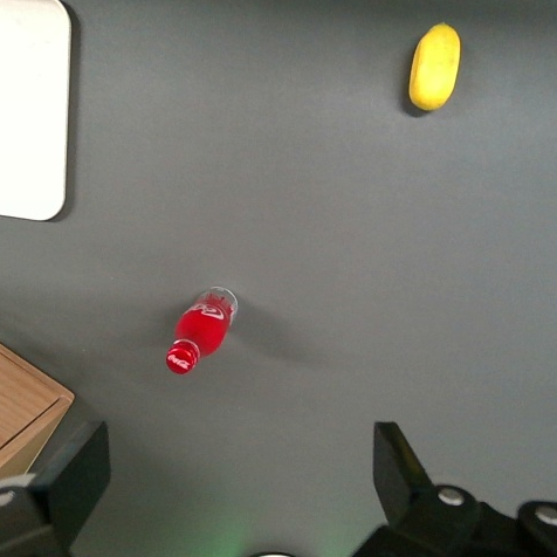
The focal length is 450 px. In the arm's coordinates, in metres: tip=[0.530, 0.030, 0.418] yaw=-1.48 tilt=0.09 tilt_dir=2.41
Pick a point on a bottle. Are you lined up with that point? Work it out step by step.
Bottle: pixel (203, 328)
Going straight down, the gripper lands at: (279, 253)
Offset right in the image ≈ -0.077 m
Offset up in the image ≈ -0.059 m
Image right, in the arm's axes = (cos(yaw), sin(yaw)) = (cos(-1.48), sin(-1.48)) = (0.091, -0.996)
Image up, in the arm's axes = (-sin(yaw), cos(yaw)) = (0.996, 0.091)
Move = offset right × image right + offset up × image up = -0.077 × (0.091, -0.996) + (-0.059) × (0.996, 0.091) = (-0.066, 0.071) m
New position = tip + move = (0.530, 0.030) + (-0.066, 0.071) = (0.464, 0.101) m
Distance to move = √((-0.066)² + 0.071²) = 0.097 m
Lined up (within 0.02 m)? 0.097 ≥ 0.02, so no
